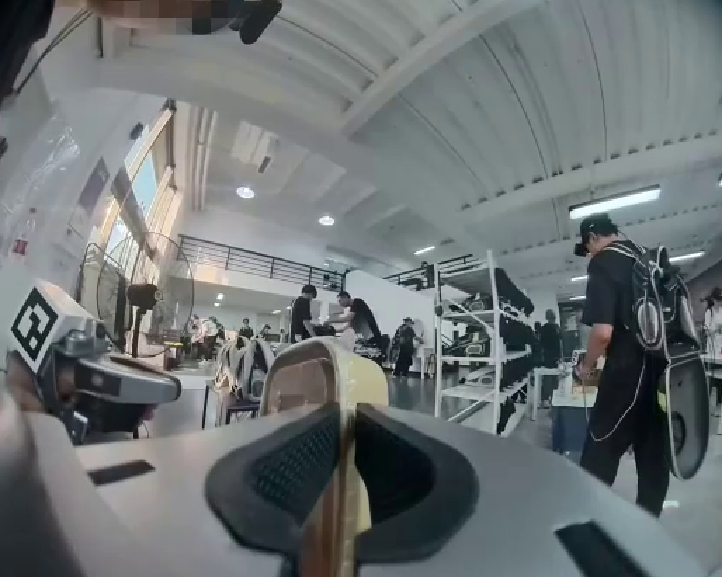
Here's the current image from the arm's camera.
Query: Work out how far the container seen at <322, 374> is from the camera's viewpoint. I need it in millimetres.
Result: Approximately 126 millimetres.
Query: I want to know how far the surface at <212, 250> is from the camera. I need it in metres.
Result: 5.234 metres, roughly.
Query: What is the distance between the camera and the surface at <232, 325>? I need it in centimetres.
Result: 574.9 centimetres.
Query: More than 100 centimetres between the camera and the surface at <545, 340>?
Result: yes
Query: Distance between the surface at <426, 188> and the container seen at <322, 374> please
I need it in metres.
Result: Somewhere around 2.460 metres.
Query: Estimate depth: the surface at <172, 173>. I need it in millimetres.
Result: Approximately 3460 millimetres.
